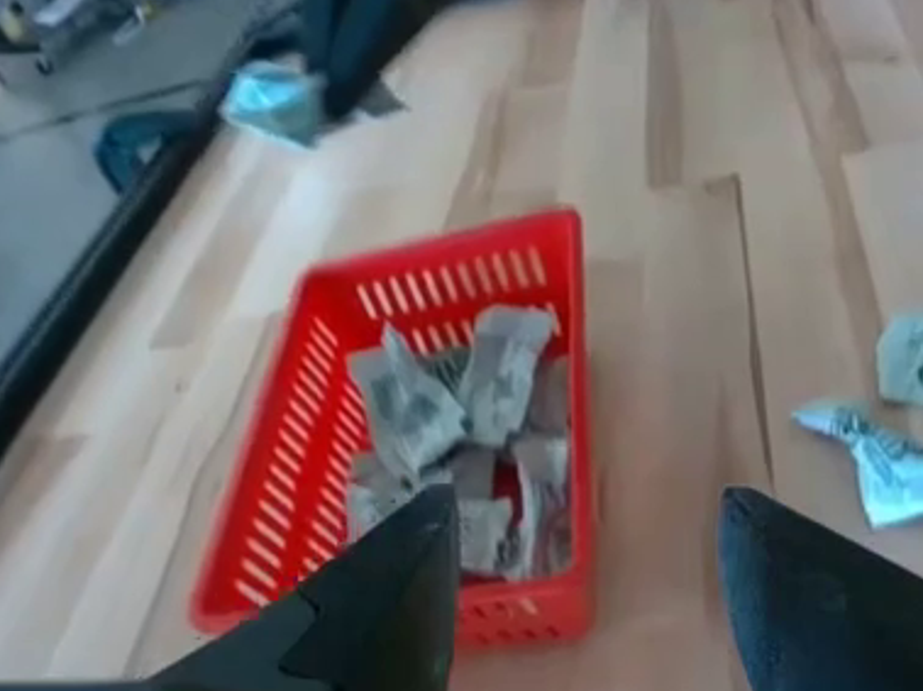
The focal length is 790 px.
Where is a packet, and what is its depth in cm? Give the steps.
Pixel: (916, 484)
Edges: (863, 501), (900, 435)
Span in the image = sqrt((900 - 863)^2 + (501 - 435)^2) = 76 px
Actual span: about 2.2 cm
Distance = focal length * actual span / span in the image = 790 * 2.2 / 76 = 22.9 cm
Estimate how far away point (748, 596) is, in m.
0.095
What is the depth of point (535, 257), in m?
0.294
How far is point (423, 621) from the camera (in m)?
0.082
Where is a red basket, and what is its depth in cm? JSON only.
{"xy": [423, 286], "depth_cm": 30.8}
